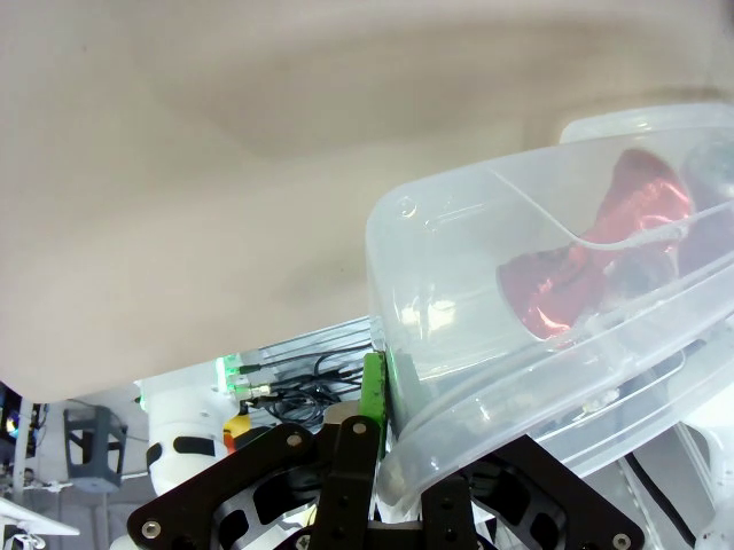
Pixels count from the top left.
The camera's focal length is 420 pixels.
Operator: Tell me which of the spot at pixel column 186, row 440 and the spot at pixel column 127, row 277 sits nearer to the lens.
Robot: The spot at pixel column 127, row 277.
Operator: Tell me which of the spot at pixel column 190, row 437 and the spot at pixel column 138, row 424 sits nearer to the lens.
Robot: The spot at pixel column 190, row 437.
Operator: Tell me which of the spot at pixel column 225, row 347 and the spot at pixel column 47, row 71 sits nearer to the lens.
Robot: The spot at pixel column 47, row 71.
Operator: Estimate the distance that separates the spot at pixel column 186, row 440 and the spot at pixel column 225, row 347. A rough figure will do.
Robot: ~17 cm.
